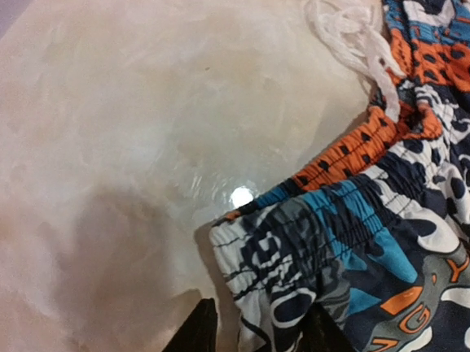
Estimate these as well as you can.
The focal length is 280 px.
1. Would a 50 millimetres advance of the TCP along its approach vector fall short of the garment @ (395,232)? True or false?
false
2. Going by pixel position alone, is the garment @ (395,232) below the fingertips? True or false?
false
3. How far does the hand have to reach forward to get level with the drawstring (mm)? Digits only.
119
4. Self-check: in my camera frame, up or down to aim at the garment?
up
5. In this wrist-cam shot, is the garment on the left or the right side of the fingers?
right
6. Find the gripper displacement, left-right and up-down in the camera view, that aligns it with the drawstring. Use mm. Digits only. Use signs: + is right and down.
57, -103
